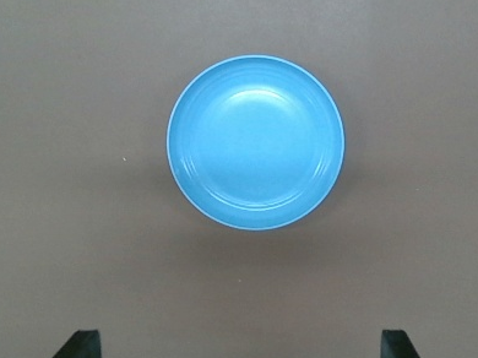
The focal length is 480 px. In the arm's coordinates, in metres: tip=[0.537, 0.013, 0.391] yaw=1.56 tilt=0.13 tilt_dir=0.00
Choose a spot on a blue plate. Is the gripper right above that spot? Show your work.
Blue plate: pixel (256, 134)
Going straight down, the gripper lands at: (262, 141)
Offset right in the image ≈ -0.006 m
Offset up in the image ≈ 0.008 m
Image right, in the arm's axes = (cos(yaw), sin(yaw)) = (cos(1.56), sin(1.56)) = (0.011, 1.000)
Image up, in the arm's axes = (-sin(yaw), cos(yaw)) = (-1.000, 0.011)
Move = offset right × image right + offset up × image up = -0.006 × (0.011, 1.000) + 0.008 × (-1.000, 0.011) = (-0.008, -0.006) m
New position = tip + move = (0.537, 0.013) + (-0.008, -0.006) = (0.529, 0.007) m
Distance to move = √((-0.008)² + (-0.006)²) = 0.010 m
Lined up (within 0.02 m)? 0.010 < 0.02, so yes
